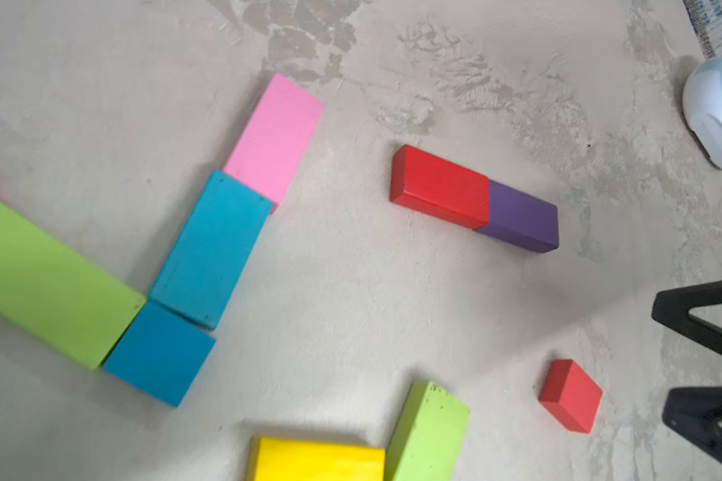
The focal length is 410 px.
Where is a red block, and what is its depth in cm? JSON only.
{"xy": [439, 185], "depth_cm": 23.4}
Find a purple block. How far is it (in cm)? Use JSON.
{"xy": [519, 217], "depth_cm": 25.9}
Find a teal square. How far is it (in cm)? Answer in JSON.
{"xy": [160, 355], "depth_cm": 15.6}
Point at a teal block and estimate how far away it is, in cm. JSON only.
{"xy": [210, 249], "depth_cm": 17.2}
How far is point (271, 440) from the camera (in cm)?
16.8
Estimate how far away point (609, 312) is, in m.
0.30
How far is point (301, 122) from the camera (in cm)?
20.2
